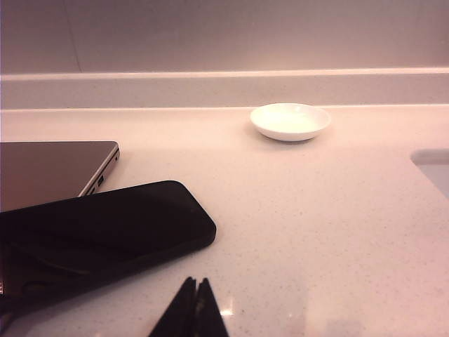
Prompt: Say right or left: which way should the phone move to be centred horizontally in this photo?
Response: right

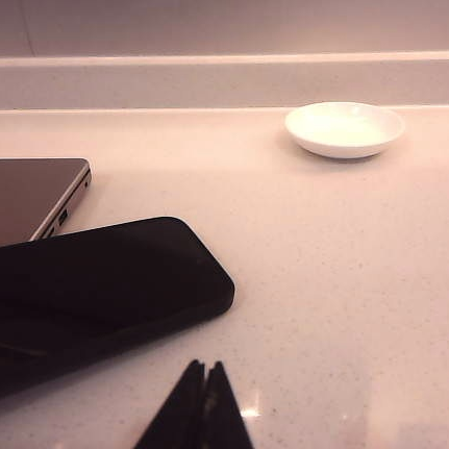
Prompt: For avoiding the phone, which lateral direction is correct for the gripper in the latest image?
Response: right

